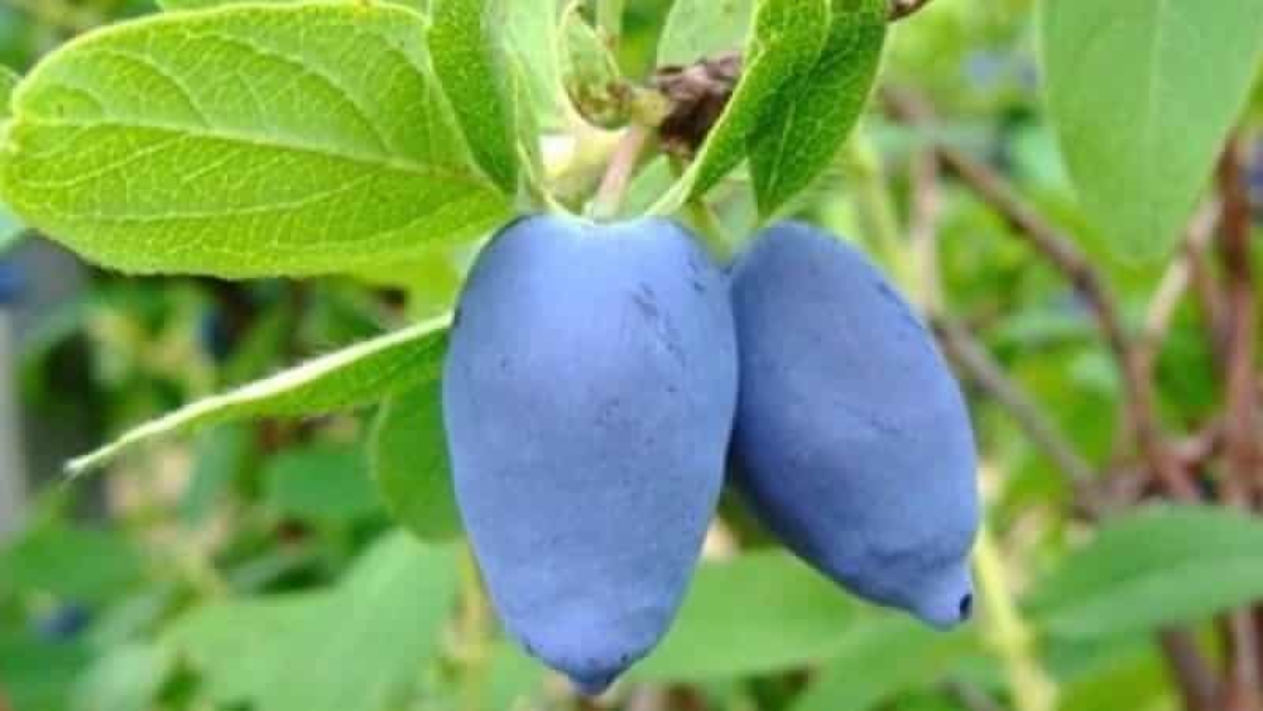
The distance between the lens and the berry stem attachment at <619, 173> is 18 centimeters.
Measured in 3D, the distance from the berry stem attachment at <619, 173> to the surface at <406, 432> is 3 centimeters.
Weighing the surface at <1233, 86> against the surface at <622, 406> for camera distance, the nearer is the surface at <622, 406>.
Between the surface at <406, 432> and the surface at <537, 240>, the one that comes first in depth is the surface at <537, 240>.
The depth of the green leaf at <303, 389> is 18 centimeters.
